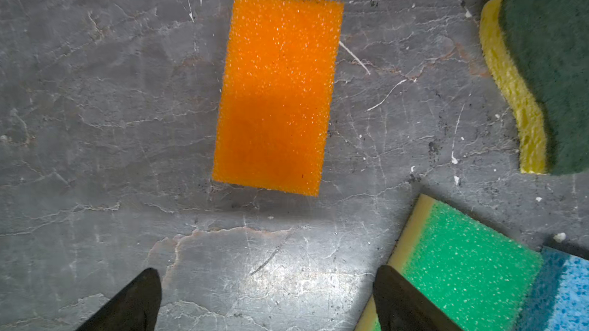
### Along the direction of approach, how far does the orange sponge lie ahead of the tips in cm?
Around 8.5 centimetres

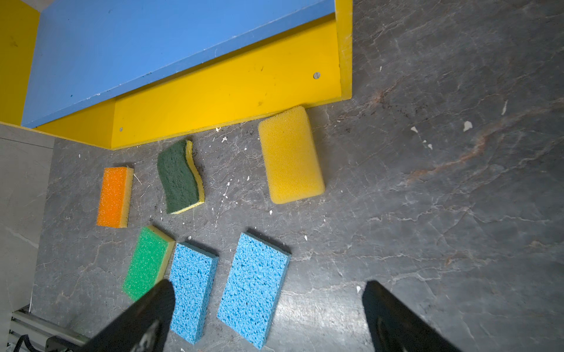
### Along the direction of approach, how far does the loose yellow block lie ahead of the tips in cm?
Around 18.0 centimetres

